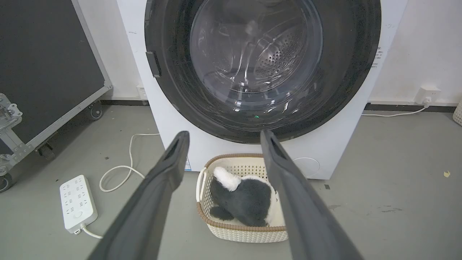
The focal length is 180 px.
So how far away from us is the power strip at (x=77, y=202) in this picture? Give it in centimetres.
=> Approximately 62.4 centimetres.
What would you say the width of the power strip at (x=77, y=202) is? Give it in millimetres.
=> Approximately 112 millimetres.
